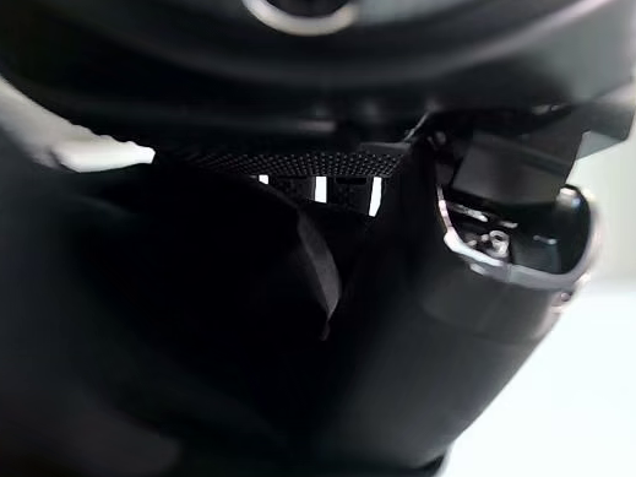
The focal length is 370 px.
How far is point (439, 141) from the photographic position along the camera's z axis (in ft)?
0.22

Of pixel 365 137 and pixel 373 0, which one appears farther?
pixel 365 137

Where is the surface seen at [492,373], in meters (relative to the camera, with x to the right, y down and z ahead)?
(0.032, 0.025, 0.067)

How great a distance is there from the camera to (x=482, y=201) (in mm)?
64

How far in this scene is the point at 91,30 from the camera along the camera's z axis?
0.167 ft

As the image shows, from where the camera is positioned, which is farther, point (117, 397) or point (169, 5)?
point (117, 397)

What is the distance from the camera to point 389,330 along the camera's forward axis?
0.07m

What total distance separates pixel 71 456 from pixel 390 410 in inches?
2.41

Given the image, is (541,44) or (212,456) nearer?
(541,44)

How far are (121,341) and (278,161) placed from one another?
5.1 centimetres

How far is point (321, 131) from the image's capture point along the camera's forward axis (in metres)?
0.07

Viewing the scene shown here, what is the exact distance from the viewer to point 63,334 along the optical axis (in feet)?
0.21

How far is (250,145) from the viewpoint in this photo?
0.257 ft

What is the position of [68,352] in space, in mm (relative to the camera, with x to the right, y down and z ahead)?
(-42, 19, 63)

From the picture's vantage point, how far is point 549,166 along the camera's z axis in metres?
0.05

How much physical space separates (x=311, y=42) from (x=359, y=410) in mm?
76

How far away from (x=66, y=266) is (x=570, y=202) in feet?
0.28

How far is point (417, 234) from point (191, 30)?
4.4 cm

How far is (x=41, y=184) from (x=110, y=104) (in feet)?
0.07

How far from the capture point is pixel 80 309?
2.62 inches

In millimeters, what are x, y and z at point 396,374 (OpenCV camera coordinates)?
(17, 29, 77)
